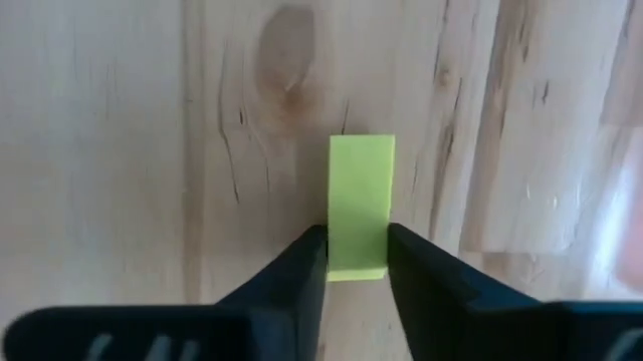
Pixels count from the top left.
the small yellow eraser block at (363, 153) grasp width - 1.7 cm
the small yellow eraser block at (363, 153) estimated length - 4.1 cm
